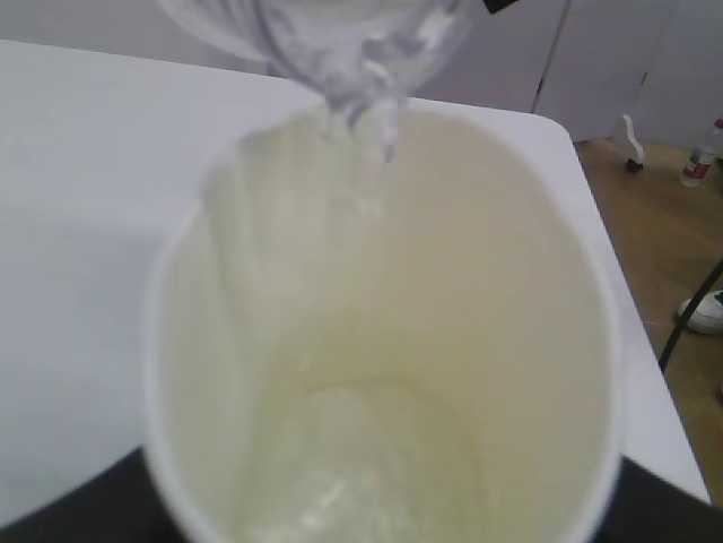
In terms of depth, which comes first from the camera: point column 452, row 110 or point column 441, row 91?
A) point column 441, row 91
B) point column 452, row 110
B)
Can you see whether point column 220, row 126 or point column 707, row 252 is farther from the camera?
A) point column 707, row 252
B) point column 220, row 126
A)
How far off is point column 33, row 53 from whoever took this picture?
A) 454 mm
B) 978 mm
A)
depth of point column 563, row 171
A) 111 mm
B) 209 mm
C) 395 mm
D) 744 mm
C)
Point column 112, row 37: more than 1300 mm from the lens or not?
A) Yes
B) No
B)
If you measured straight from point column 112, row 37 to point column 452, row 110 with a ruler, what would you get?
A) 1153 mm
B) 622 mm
B)
